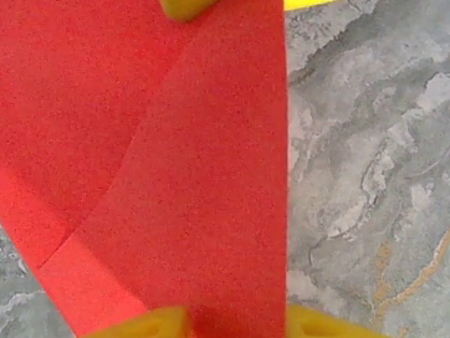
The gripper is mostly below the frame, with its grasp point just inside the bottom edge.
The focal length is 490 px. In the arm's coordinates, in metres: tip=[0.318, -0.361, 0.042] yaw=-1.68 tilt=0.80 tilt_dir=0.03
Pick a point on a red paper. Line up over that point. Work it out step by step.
Red paper: pixel (117, 131)
Going straight down, the gripper lands at: (228, 333)
Offset right in the image ≈ -0.026 m
Offset up in the image ≈ 0.042 m
Image right, in the arm's axes = (cos(yaw), sin(yaw)) = (cos(-1.68), sin(-1.68)) = (-0.109, -0.994)
Image up, in the arm's axes = (-sin(yaw), cos(yaw)) = (0.994, -0.109)
Move = offset right * image right + offset up * image up = -0.026 * (-0.109, -0.994) + 0.042 * (0.994, -0.109) = (0.045, 0.021) m
New position = tip + move = (0.318, -0.361) + (0.045, 0.021) = (0.363, -0.340) m
Distance to move = sqrt(0.045^2 + 0.021^2) = 0.050 m
Already lined up (within 0.02 m)? 0.050 >= 0.02, so no
